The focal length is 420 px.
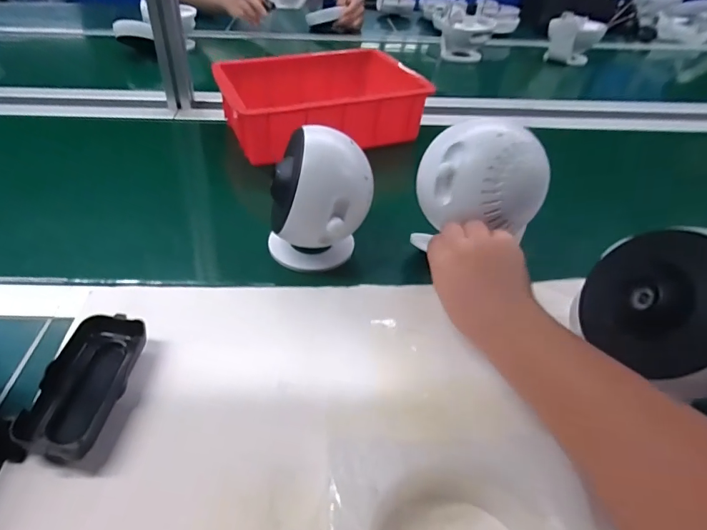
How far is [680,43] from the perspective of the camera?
46.64 inches

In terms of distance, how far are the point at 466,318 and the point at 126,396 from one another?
0.264m

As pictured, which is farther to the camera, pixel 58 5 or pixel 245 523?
pixel 58 5

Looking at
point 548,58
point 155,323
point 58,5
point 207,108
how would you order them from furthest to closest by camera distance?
point 58,5
point 548,58
point 207,108
point 155,323

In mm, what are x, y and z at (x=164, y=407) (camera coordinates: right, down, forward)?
(-141, 106, 302)

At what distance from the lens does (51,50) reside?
0.996 meters

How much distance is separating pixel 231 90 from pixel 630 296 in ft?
1.664

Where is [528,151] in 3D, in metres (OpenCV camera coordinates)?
(0.146, -0.097, 0.375)

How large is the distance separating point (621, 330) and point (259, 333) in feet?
0.908

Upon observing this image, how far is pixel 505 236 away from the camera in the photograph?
0.358m

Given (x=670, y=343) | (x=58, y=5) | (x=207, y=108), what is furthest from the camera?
(x=58, y=5)

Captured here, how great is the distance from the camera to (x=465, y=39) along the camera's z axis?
970 mm

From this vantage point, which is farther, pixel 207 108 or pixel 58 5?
pixel 58 5

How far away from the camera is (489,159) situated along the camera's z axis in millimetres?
367

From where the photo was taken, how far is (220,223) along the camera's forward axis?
86.5cm

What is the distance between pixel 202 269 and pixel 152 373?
0.619 metres

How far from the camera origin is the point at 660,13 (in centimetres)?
120.5

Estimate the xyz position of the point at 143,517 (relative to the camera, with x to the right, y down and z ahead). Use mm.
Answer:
(-131, 157, 251)

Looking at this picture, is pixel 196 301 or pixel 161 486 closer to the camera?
pixel 161 486

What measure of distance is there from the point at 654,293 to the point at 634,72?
48.06 inches

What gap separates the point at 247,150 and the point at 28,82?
0.902m

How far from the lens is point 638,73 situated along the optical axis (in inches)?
48.92

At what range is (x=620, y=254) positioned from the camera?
1.100 feet
